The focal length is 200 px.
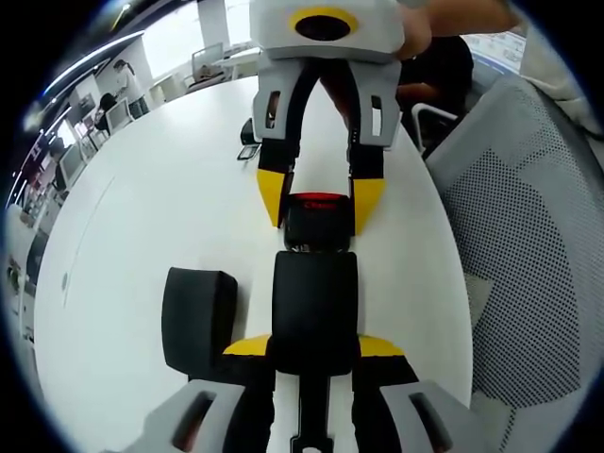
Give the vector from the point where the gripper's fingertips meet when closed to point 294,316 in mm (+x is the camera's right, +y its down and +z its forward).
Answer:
(-12, -18, -15)

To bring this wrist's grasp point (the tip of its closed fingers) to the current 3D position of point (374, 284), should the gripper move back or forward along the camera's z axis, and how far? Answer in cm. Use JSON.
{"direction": "forward", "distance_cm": 3.0}

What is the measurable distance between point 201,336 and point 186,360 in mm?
23

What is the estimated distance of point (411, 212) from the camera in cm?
17.7

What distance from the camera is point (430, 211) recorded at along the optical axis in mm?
178

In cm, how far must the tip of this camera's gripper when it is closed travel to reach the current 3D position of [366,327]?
4.0

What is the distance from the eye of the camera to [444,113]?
513 millimetres

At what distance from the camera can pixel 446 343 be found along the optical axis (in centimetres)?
11.7

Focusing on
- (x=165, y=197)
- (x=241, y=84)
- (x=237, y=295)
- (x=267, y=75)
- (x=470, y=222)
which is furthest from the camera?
(x=241, y=84)

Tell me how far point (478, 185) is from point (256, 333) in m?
0.259

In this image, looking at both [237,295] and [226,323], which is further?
[237,295]

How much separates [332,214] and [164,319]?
142 millimetres

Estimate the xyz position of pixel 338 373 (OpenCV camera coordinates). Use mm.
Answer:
(15, 71, 90)

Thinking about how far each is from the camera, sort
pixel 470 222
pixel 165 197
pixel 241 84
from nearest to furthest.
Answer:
1. pixel 470 222
2. pixel 165 197
3. pixel 241 84

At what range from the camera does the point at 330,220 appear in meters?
0.142

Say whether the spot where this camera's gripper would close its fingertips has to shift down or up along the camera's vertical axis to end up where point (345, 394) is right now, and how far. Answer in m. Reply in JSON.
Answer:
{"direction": "down", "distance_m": 0.048}

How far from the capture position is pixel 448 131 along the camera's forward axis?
0.172 meters

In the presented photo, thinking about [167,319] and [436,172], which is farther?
[436,172]

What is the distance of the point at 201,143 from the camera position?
25.1cm

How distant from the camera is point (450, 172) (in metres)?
0.187

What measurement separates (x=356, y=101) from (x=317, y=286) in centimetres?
11.8

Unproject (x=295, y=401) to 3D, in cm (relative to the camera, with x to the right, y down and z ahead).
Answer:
(-1.0, 11.1, 10.4)

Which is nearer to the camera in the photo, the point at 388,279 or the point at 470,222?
the point at 388,279

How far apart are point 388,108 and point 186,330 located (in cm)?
19.0

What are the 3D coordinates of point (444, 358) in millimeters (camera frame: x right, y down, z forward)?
(106, 93, 111)

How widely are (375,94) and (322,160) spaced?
12.0 cm

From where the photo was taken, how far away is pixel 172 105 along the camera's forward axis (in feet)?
1.364
